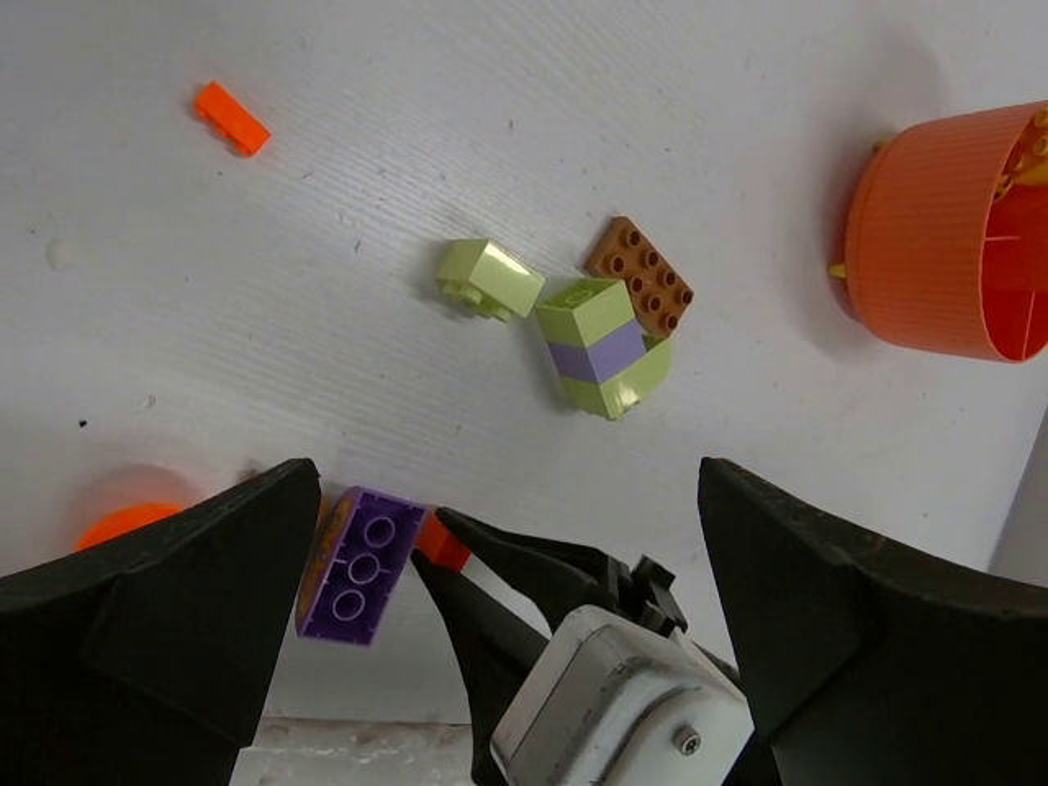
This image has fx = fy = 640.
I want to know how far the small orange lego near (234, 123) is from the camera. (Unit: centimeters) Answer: Approx. 21.7 cm.
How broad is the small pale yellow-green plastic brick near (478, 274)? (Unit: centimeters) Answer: Approx. 2.5 cm.
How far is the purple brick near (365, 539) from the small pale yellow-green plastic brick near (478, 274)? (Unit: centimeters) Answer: Approx. 11.4 cm.
